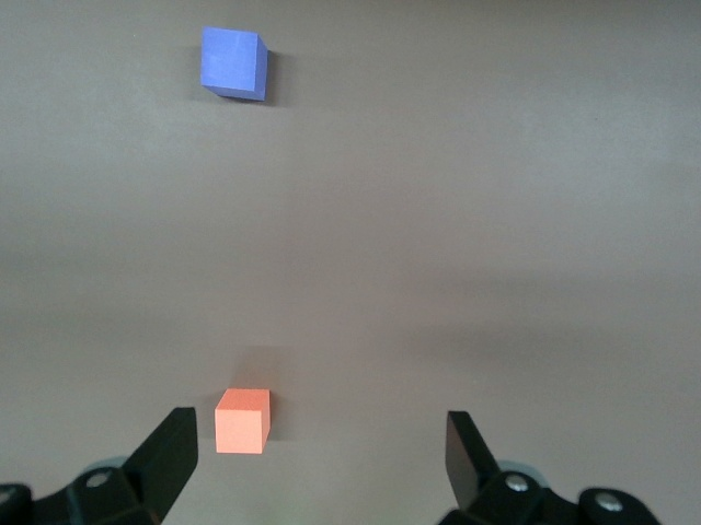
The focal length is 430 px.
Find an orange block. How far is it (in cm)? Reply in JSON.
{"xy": [242, 412], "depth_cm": 54.5}
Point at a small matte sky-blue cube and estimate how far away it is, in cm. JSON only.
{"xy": [234, 55], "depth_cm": 45.4}
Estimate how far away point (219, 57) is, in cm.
45.3
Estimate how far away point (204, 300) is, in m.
0.572
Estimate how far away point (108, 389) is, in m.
0.594
